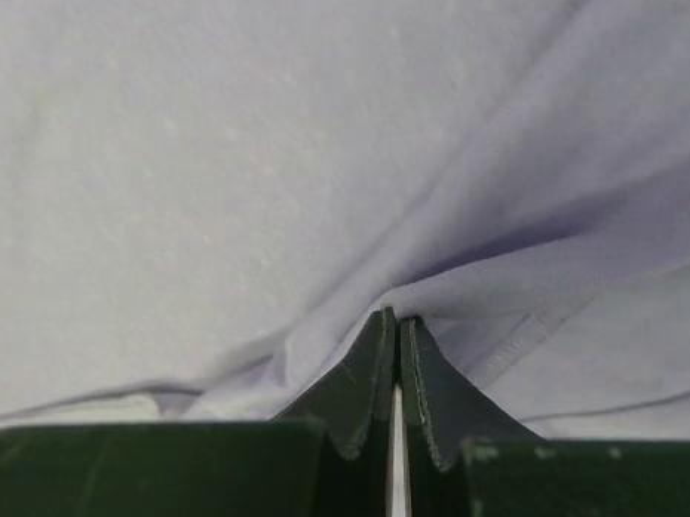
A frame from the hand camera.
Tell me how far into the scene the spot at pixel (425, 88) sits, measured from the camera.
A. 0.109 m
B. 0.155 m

B

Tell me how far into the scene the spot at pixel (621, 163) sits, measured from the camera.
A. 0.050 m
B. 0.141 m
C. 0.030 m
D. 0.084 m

B

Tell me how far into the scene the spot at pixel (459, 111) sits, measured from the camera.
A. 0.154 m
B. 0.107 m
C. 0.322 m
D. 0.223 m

A

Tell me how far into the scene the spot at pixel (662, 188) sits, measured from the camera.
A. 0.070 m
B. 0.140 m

B

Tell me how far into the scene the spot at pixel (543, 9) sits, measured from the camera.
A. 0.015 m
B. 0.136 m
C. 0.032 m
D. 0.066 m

B

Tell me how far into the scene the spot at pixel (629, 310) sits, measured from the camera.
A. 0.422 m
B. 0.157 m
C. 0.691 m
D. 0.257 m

B

